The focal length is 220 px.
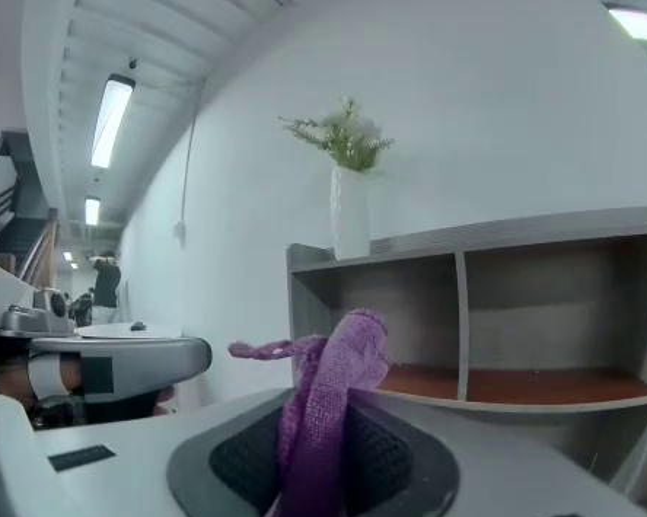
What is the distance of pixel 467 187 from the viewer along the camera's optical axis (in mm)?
374

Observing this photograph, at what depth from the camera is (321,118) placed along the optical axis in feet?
1.264

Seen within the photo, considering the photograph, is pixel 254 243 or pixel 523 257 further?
pixel 254 243

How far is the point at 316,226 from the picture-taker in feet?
1.880

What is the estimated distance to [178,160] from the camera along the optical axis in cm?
133.5

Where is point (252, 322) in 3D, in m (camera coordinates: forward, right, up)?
(0.699, -0.239, -0.214)

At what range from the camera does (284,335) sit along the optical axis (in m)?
0.609

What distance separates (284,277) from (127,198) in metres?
3.681

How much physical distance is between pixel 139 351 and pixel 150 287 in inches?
76.23

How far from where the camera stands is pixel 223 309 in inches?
31.99

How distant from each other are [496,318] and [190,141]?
1.733 metres

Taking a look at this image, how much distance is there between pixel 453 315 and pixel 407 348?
0.115m

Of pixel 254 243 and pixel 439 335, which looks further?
pixel 254 243

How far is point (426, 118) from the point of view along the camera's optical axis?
0.427 meters

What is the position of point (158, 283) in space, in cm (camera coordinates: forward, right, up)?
(138.1, -121.5, -16.3)

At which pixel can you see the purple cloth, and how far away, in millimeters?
(321, 449), 69 millimeters

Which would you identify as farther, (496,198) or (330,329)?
(330,329)

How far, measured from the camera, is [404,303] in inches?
16.70
